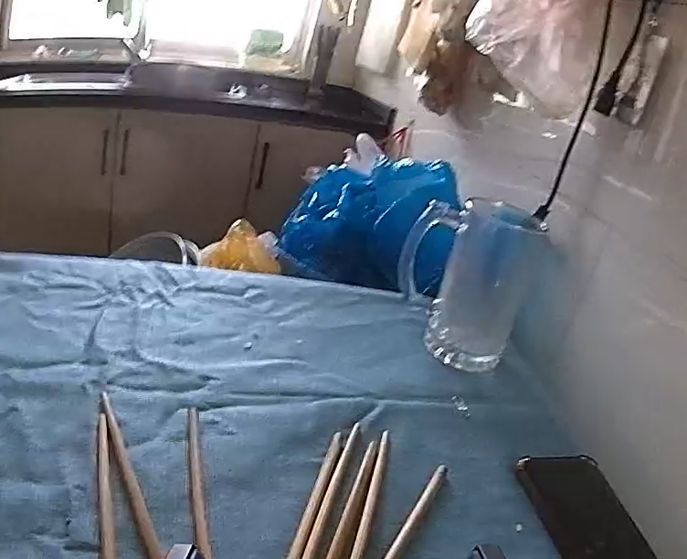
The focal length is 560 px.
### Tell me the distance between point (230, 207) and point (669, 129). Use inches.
46.0 in

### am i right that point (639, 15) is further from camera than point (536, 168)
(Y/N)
N

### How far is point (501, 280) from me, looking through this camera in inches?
20.1 in

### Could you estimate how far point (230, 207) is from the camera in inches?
59.2 in

